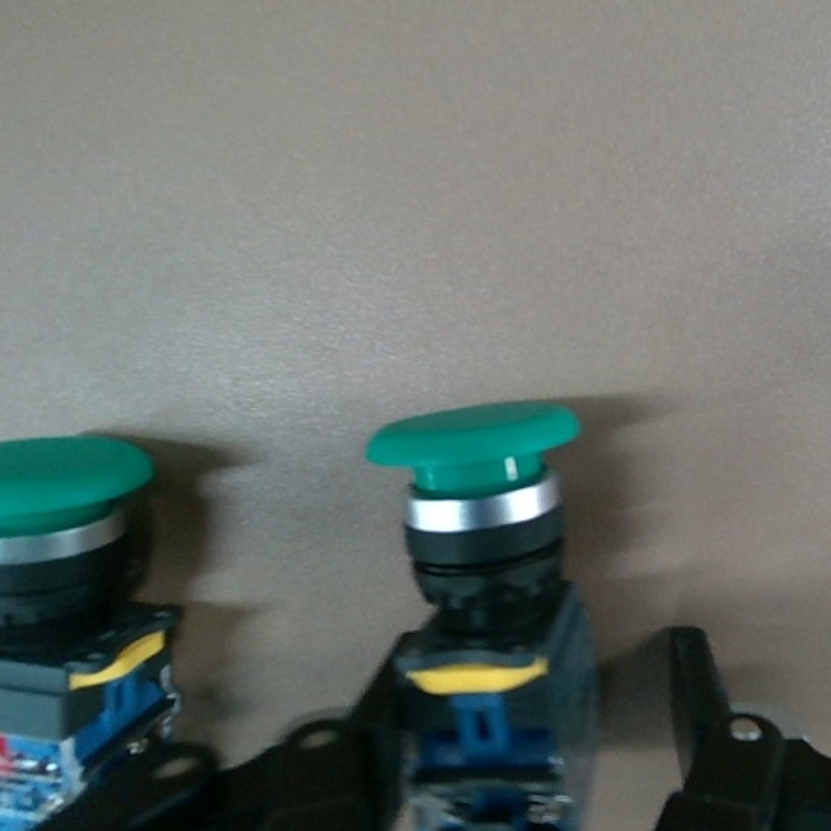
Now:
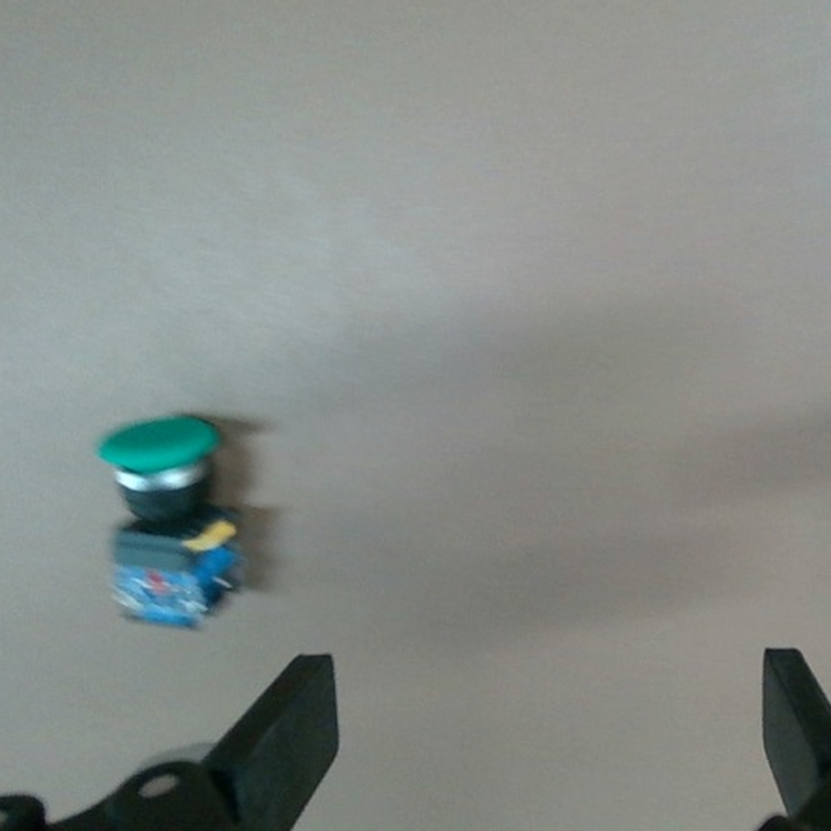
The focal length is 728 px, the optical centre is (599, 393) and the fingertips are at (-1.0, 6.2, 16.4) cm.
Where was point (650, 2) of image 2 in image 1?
out of view
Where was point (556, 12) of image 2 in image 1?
out of view
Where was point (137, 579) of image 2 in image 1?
out of view
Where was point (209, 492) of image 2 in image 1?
[134, 578]
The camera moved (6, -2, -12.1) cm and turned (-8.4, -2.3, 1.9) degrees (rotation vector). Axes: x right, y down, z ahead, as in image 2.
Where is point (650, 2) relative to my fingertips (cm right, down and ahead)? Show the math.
Same point in image 1: out of view, so can't triangulate
Estimated depth ~ 22.8 cm
Right of the camera ~ 1.6 cm
Down from the camera ~ -12.4 cm
From the fingertips = (right, down, depth) - fingertips = (1.6, -12.4, 22.8) - (-1.0, 6.2, 16.4) = (2.6, -18.6, 6.4) cm
Is that point where the fingertips would close? no
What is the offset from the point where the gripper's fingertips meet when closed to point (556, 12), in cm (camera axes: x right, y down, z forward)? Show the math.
Same point in image 1: out of view, so can't triangulate
Estimated depth ~ 23.3 cm
Right of the camera = (x - centre x) * depth / focal length = (556 - 599) * 23.3 / 728 = -1.4 cm
Down from the camera = (y - centre y) * depth / focal length = (12 - 393) * 23.3 / 728 = -12.2 cm
From the fingertips = (right, down, depth) - fingertips = (-1.4, -12.2, 23.3) - (-1.0, 6.2, 16.4) = (-0.4, -18.4, 6.9) cm
Is that point where the fingertips would close? no
